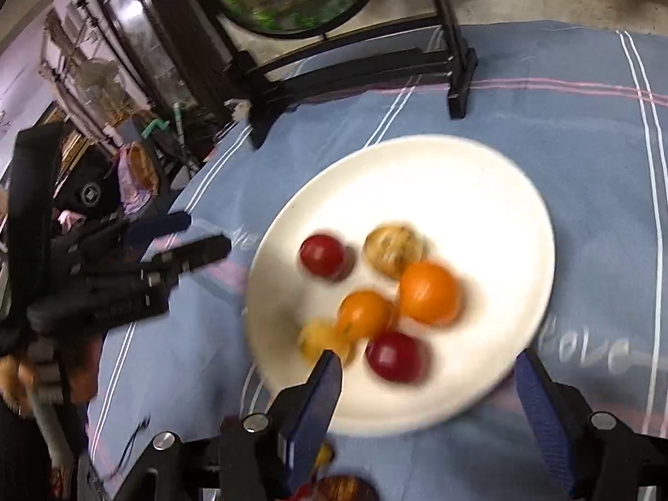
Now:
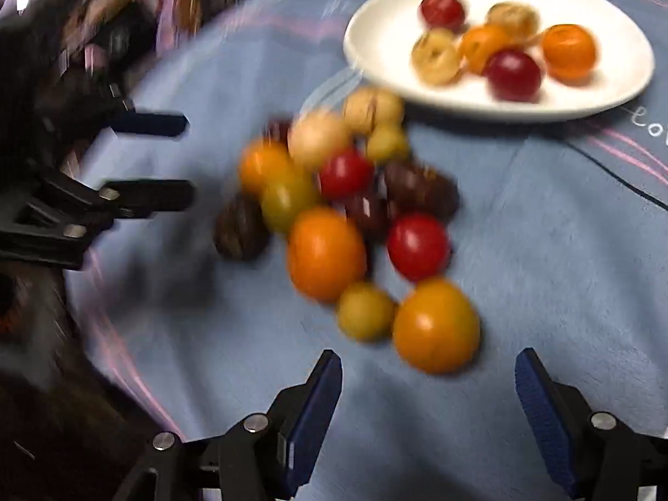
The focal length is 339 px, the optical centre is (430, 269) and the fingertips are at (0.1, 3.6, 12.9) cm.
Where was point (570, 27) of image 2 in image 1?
[430, 277]
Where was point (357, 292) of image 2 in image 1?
out of view
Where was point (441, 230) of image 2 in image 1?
out of view
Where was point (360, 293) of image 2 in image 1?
out of view
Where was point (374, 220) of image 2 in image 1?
out of view
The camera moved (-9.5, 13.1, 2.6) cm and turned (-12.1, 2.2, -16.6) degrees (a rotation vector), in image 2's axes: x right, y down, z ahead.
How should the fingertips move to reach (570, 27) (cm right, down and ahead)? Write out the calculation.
Same point in image 1: (430, 277)
Lens distortion: too large to triangulate
Estimated depth ≈ 18.6 cm
Right of the camera ≈ 10.3 cm
Down from the camera ≈ -17.9 cm
From the fingertips = (right, down, depth) − fingertips = (10.3, -17.9, 18.6) − (0.1, 3.6, 12.9) = (10.2, -21.5, 5.7) cm
Would the fingertips close on that exact spot? no
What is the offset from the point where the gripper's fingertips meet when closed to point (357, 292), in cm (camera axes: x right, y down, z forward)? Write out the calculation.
Same point in image 1: out of view, so can't triangulate
Estimated depth ≈ 15.3 cm
Right of the camera = (x − centre x) × depth ÷ focal length = (357 − 430) × 15.3 ÷ 339 = -3.3 cm
Down from the camera = (y − centre y) × depth ÷ focal length = (292 − 269) × 15.3 ÷ 339 = 1.0 cm
From the fingertips = (right, down, depth) − fingertips = (-3.3, 1.0, 15.3) − (0.1, 3.6, 12.9) = (-3.4, -2.6, 2.4) cm
Would the fingertips close on that exact spot? no
